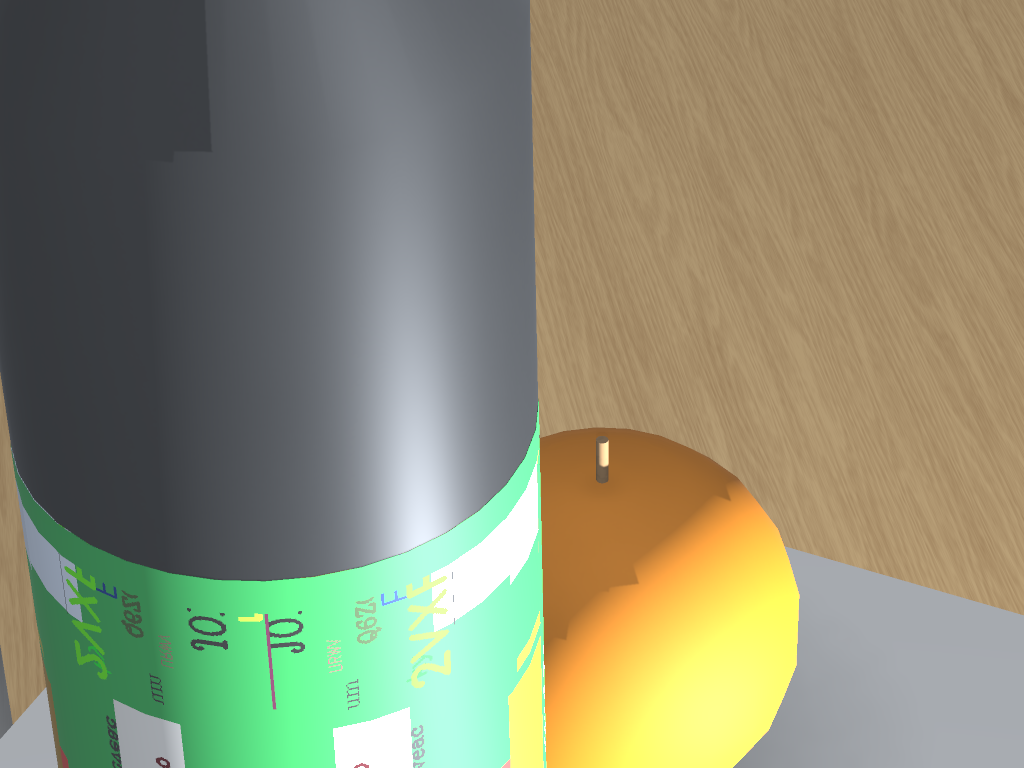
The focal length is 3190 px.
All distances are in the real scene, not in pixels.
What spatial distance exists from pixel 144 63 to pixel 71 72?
0.012 metres

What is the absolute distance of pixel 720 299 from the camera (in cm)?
290.2

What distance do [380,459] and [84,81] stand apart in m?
0.077

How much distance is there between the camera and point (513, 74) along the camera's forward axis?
47.6 cm

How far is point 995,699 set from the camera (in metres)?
0.699

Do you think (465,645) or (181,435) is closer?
(181,435)

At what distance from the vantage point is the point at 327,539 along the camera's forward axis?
0.494 metres

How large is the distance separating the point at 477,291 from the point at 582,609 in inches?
6.02

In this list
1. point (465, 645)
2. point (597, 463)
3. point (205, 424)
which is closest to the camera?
point (205, 424)

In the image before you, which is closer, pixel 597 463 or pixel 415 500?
pixel 415 500

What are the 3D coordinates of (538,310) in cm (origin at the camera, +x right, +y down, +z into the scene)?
(2.4, -6.7, 289.5)

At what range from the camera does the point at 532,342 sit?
515mm

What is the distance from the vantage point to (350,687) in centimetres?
51.4

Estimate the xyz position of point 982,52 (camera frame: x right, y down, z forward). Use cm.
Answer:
(47.8, -33.7, 323.6)

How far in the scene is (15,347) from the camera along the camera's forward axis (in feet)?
1.625

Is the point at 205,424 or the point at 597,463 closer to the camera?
the point at 205,424

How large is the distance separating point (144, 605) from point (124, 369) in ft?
0.155

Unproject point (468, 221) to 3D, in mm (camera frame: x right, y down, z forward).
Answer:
(-7, -24, 476)

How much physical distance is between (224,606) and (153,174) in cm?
8.1

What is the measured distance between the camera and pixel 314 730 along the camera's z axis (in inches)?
20.37

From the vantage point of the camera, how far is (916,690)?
70.2 centimetres

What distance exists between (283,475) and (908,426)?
2292 millimetres

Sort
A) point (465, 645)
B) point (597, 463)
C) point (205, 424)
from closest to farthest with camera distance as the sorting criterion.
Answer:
point (205, 424), point (465, 645), point (597, 463)
